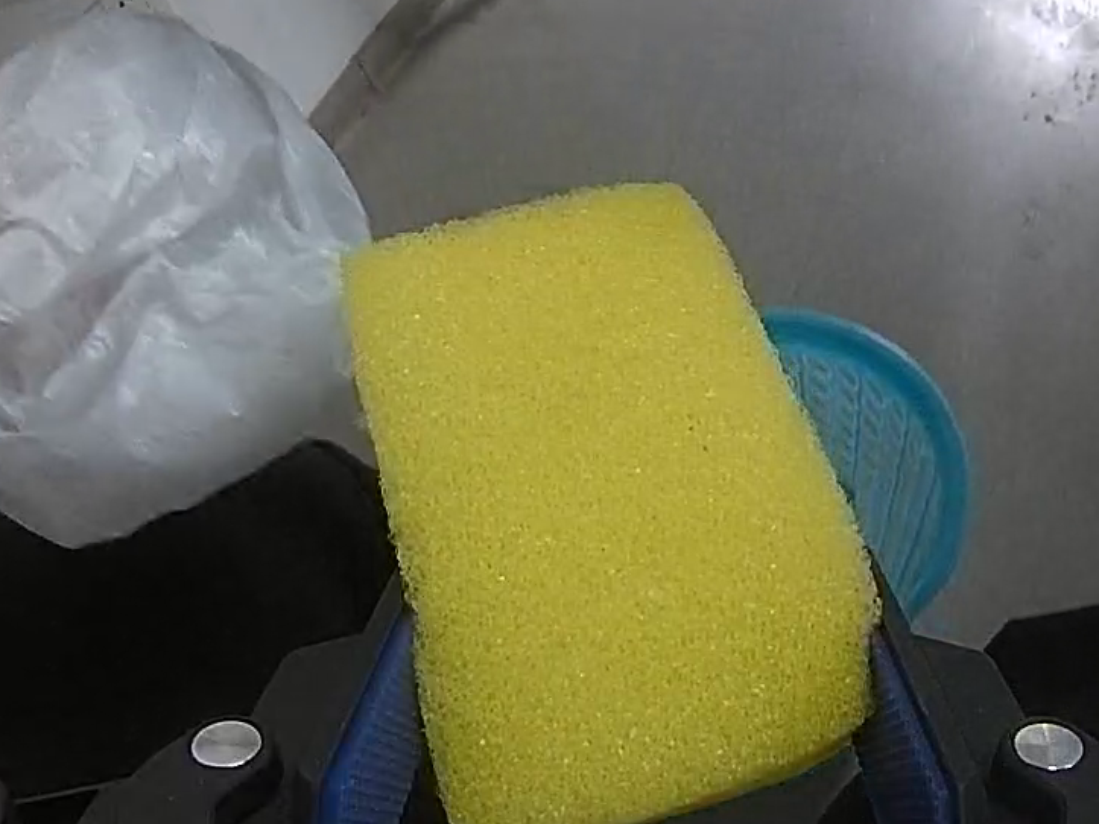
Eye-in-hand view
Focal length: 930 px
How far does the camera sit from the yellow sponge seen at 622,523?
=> About 4.1 inches
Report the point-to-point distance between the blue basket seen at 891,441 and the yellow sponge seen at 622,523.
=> About 19.8 inches
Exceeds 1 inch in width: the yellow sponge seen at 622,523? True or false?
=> True
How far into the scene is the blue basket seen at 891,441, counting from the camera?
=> About 22.7 inches
